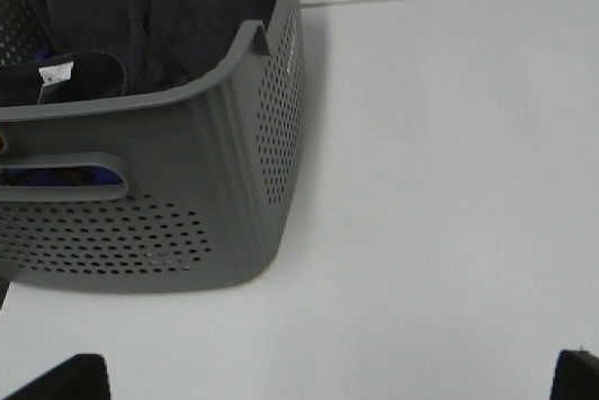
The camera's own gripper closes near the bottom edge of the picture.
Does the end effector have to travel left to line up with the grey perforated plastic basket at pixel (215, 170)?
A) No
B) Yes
B)
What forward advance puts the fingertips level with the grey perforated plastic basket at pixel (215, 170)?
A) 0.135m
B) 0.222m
B)
